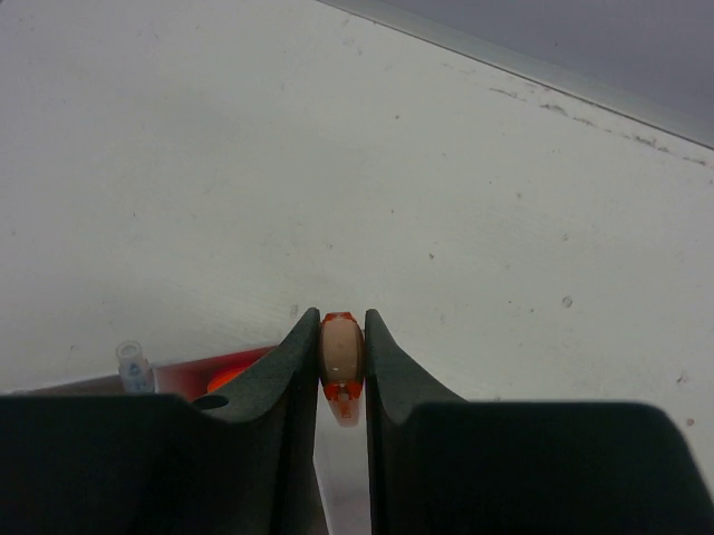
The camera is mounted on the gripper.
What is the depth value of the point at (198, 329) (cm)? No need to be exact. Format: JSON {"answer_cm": 28}
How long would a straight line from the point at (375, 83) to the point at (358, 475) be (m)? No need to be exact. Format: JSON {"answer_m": 0.28}
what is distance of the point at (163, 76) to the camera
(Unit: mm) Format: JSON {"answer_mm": 321}
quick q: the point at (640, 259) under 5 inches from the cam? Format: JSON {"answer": false}
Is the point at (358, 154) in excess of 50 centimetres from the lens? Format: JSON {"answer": false}
